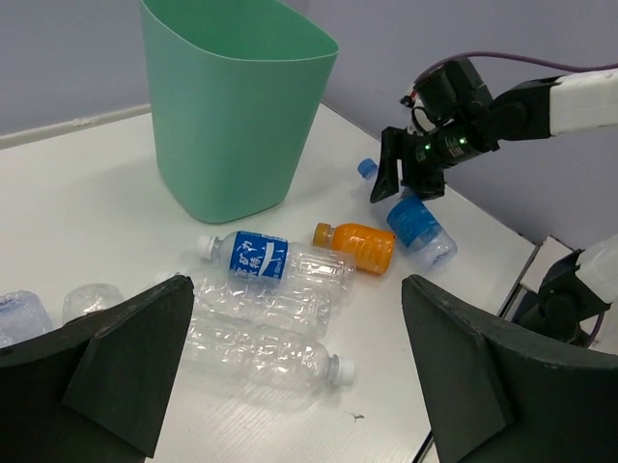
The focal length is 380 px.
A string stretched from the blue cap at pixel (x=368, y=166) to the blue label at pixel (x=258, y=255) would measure thirty centimetres.
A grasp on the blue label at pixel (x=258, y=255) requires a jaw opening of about seven centimetres.
